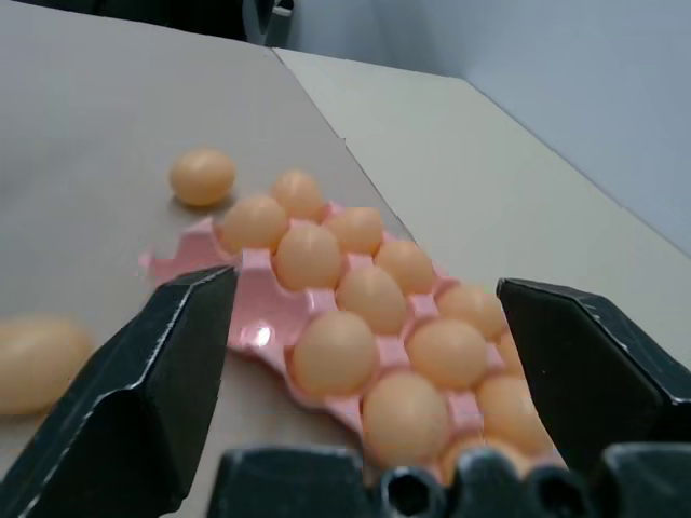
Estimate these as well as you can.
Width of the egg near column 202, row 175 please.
~4.5 centimeters.
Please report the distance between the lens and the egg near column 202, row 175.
~28.6 centimeters.
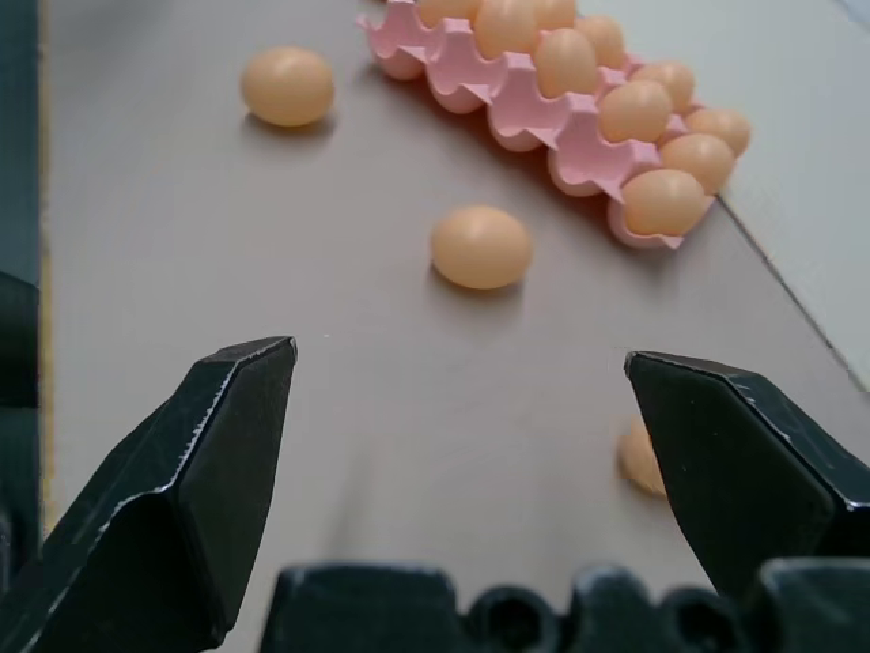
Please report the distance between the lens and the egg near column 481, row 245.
~23.2 centimeters.
